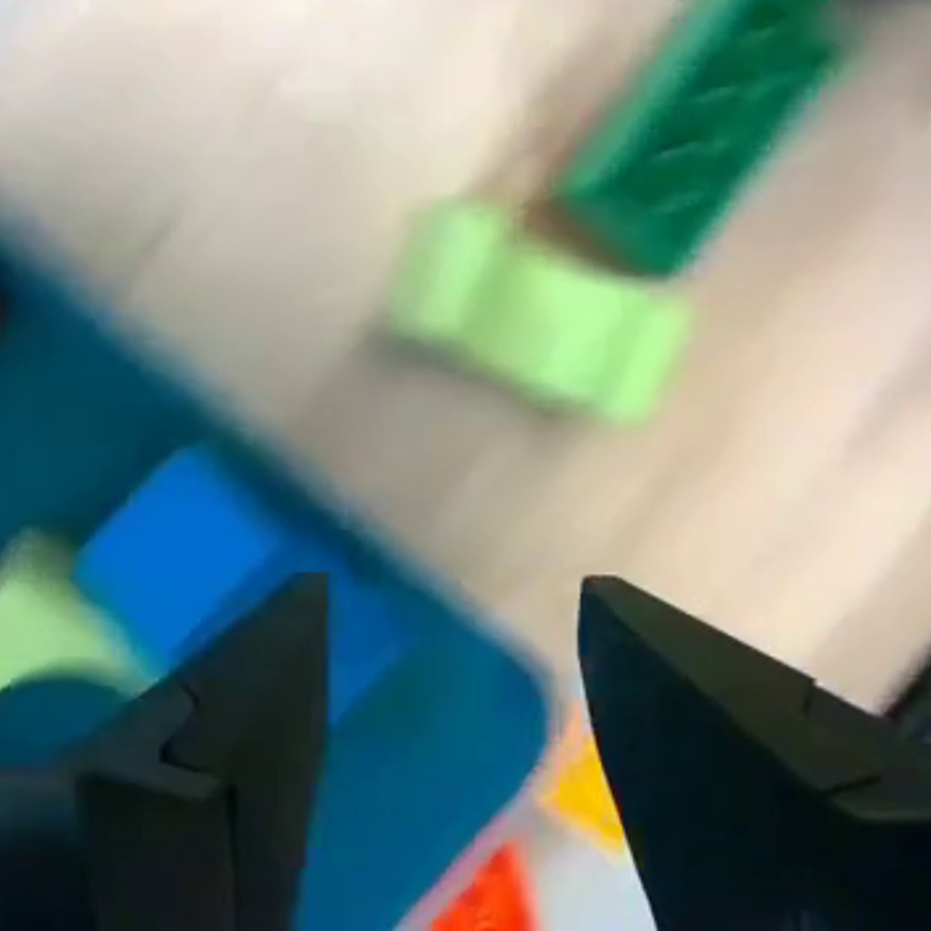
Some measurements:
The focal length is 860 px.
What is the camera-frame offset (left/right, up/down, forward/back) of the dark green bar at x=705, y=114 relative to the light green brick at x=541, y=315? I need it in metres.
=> 0.034 m right / 0.043 m up / 0.009 m back.
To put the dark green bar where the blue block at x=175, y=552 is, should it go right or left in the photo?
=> Left.
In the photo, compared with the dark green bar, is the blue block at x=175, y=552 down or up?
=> Down.
